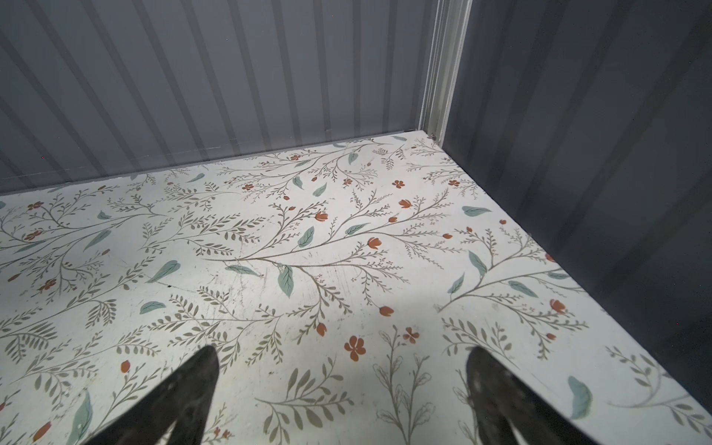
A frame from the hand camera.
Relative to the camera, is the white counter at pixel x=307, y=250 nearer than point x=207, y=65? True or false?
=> true
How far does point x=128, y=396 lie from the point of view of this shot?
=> 0.173 m
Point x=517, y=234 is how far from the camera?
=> 0.260 m
